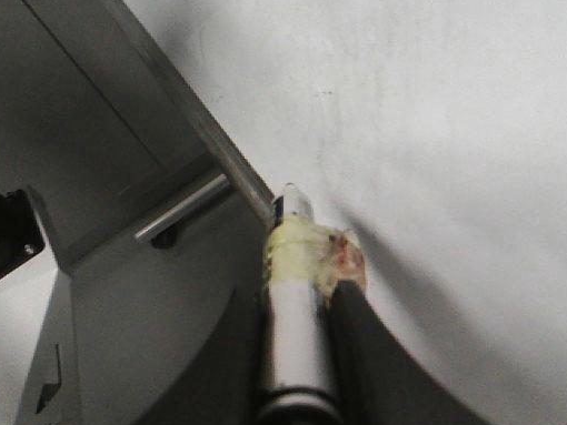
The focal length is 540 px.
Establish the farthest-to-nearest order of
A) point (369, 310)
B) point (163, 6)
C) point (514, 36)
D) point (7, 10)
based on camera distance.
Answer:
point (7, 10) → point (163, 6) → point (514, 36) → point (369, 310)

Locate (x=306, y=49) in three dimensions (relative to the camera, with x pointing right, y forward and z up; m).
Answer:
(0.011, 0.269, 0.082)

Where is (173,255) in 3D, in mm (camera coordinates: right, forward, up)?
(-284, 1429, -112)

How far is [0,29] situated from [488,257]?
115.0 cm

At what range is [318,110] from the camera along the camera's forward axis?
270 mm

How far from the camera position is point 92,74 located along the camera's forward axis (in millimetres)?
1224

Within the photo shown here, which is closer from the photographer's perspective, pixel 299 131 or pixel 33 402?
pixel 299 131

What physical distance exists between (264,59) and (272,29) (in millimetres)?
18

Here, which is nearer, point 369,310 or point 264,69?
point 369,310

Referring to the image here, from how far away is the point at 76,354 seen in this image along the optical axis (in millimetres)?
531

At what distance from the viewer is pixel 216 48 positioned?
13.37 inches

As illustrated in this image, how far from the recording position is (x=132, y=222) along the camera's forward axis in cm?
149.4

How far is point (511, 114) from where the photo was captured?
0.187m

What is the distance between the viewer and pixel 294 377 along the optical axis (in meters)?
0.090

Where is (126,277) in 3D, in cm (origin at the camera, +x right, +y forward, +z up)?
(-40.9, 144.2, -16.9)

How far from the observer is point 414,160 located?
226mm

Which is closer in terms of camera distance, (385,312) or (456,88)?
(456,88)

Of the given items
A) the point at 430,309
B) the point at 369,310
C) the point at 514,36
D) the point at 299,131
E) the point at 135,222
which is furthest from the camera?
the point at 135,222

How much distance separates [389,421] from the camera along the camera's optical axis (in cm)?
6.9

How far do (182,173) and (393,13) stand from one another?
1285 mm

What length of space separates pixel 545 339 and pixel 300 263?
0.115 m

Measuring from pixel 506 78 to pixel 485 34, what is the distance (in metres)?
0.018

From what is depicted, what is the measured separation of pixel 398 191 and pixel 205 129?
0.545 ft
